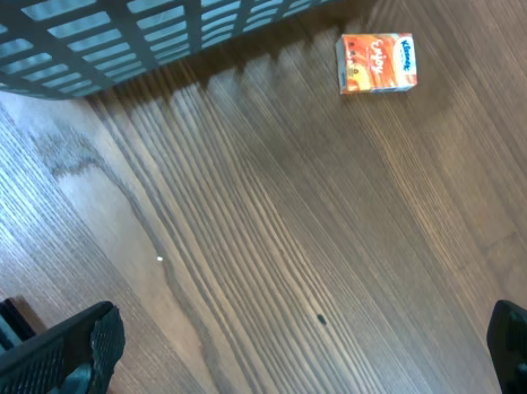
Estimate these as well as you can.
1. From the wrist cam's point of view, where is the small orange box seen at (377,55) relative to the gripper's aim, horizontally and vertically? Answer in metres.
Right: 0.067m, up: 0.035m.
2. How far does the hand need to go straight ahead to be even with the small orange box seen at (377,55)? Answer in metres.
About 0.297m.
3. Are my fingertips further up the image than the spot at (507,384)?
Yes.
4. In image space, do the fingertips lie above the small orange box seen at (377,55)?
No.
